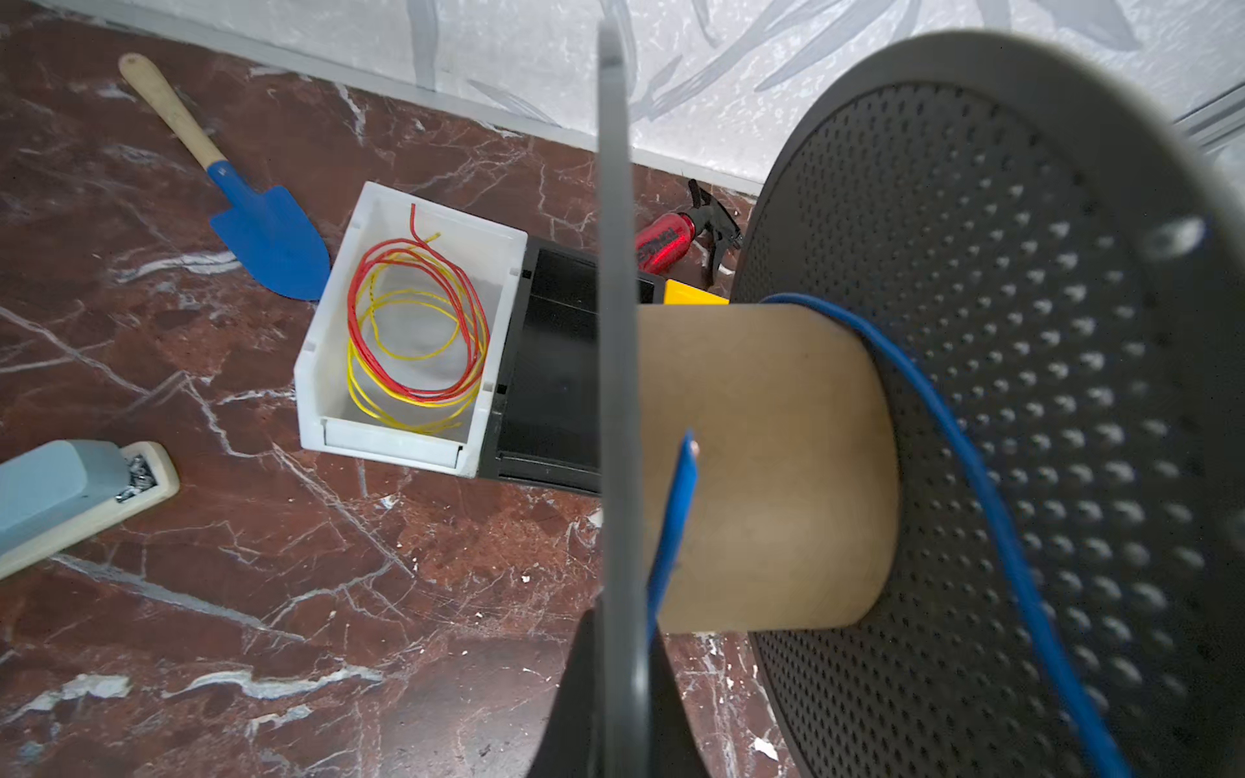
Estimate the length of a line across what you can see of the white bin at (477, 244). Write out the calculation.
Real size ≈ 18.4 cm
Edge pixels: (376, 460), (433, 203)
Size in pixels = √((433 − 376)² + (460 − 203)²) = 263 px
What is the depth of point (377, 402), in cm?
34.3
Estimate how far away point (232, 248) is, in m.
0.350
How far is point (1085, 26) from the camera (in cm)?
40.7
